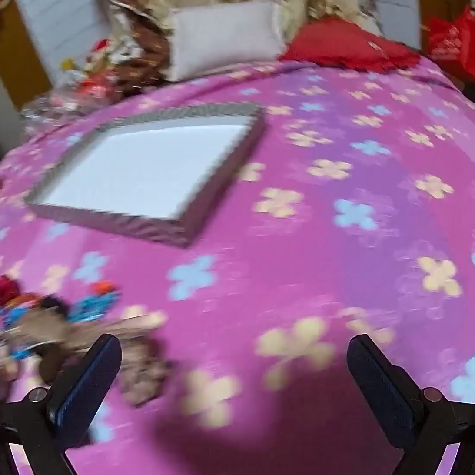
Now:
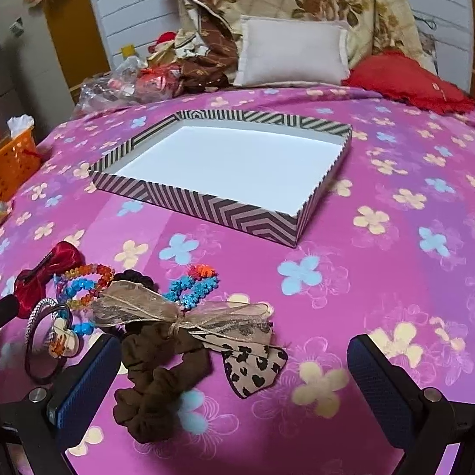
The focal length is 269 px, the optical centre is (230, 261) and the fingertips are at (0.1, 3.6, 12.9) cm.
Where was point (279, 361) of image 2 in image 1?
[163, 371]
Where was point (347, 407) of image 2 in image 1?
[241, 415]
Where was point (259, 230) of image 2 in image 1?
[153, 237]
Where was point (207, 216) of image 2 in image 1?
[114, 230]
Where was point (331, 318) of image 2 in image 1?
[220, 321]
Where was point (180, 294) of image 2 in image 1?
[84, 313]
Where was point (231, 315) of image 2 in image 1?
[118, 329]
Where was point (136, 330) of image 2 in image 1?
[42, 353]
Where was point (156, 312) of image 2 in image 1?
[58, 334]
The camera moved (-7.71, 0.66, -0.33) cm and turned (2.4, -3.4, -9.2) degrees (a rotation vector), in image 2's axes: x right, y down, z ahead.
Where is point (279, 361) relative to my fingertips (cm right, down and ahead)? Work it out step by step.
In image 1: (163, 371)
Lens distortion: too large to triangulate
Depth: about 16.2 cm
Right of the camera: about 3.2 cm
Down from the camera: about 6.4 cm
Offset = (right, down, depth) - fingertips = (3.2, 6.4, 16.2) - (0.1, 3.6, 12.9) = (3.1, 2.8, 3.3) cm
Between the fingers? no
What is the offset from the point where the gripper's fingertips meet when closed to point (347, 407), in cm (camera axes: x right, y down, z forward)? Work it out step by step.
In image 1: (241, 415)
Lens distortion: too large to triangulate
Depth: about 13.9 cm
Right of the camera: about 7.4 cm
Down from the camera: about 9.2 cm
Offset = (right, down, depth) - fingertips = (7.4, 9.2, 13.9) - (0.1, 3.6, 12.9) = (7.3, 5.6, 1.0) cm
Between the fingers? no
